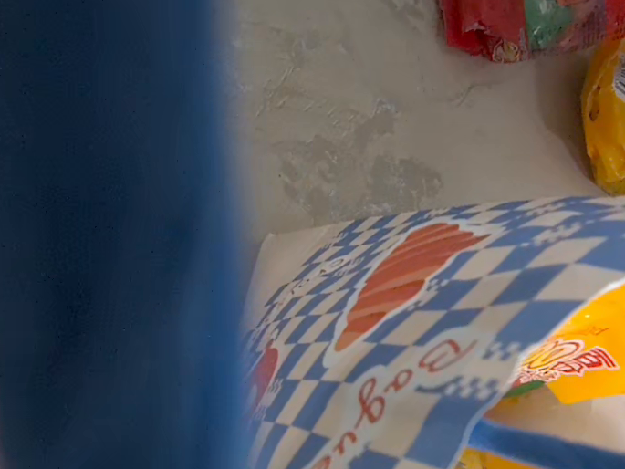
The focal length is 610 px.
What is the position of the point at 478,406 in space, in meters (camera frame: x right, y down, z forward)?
(0.027, 0.026, 0.096)

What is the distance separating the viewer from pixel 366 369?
12.6cm

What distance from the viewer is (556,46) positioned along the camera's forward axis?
17.57 inches

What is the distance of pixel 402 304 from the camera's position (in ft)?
0.451

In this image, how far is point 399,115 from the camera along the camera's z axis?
1.456ft

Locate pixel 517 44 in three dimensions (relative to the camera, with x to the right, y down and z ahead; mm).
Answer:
(145, -123, 445)

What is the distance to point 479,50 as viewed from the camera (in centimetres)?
48.3

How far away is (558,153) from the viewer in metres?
0.514

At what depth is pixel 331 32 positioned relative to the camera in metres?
0.432

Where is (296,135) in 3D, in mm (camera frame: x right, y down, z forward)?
(-10, -57, 401)

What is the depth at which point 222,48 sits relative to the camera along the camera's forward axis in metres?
0.390

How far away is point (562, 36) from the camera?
0.440 meters
